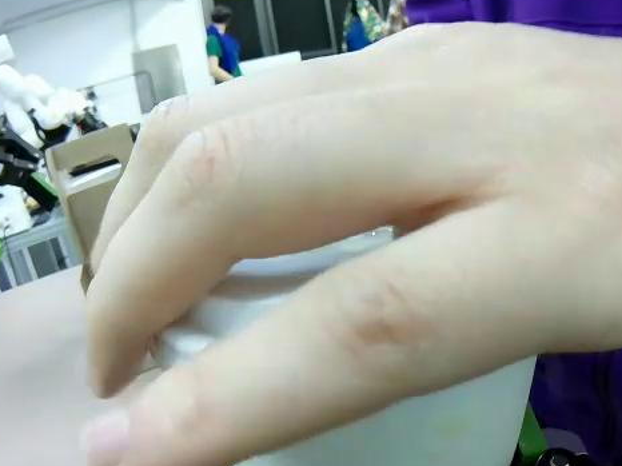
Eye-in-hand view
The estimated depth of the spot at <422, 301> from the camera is six centimetres.
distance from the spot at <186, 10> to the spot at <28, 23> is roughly two hundred four centimetres
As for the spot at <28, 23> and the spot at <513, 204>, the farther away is the spot at <28, 23>.
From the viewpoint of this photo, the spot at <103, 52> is five hundred thirty-nine centimetres away.
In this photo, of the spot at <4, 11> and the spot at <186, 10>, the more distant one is the spot at <186, 10>.
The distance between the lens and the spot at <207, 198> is seven centimetres.
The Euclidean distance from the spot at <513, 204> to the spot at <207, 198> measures four centimetres.
